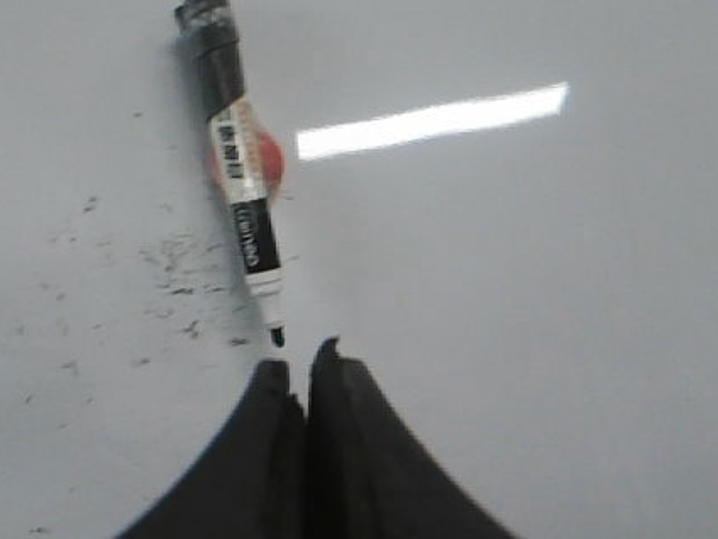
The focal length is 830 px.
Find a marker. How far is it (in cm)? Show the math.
Pixel: (205, 21)
Edges: (219, 175), (261, 164)
Size in the image = √((261 − 219)² + (175 − 164)²) = 43 px
Physical size ≈ 1.7 cm
Depth = focal length × physical size ÷ size in the image = 830 × 1.7 ÷ 43 = 32.8 cm
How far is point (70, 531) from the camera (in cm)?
34.1
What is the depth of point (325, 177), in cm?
34.3
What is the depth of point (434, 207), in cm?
34.6
